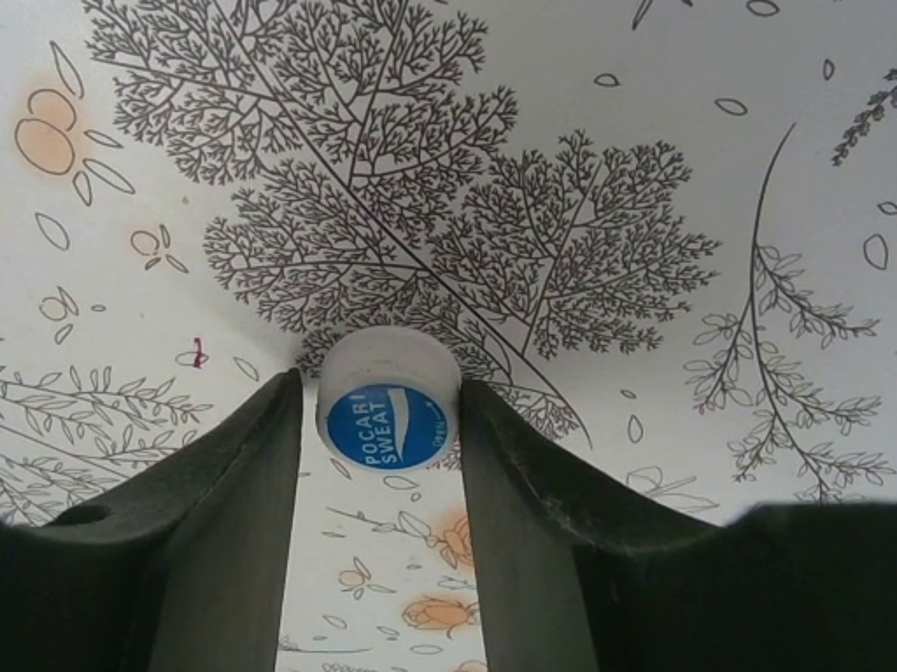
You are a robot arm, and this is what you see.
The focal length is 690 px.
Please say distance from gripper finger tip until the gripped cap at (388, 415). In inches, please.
Around 0.5 inches

